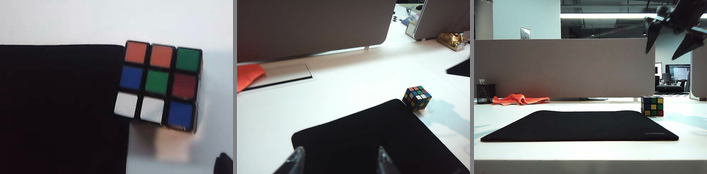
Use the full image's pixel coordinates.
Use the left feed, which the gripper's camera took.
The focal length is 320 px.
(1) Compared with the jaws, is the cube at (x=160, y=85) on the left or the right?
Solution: right
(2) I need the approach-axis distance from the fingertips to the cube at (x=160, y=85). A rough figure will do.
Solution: about 5 in
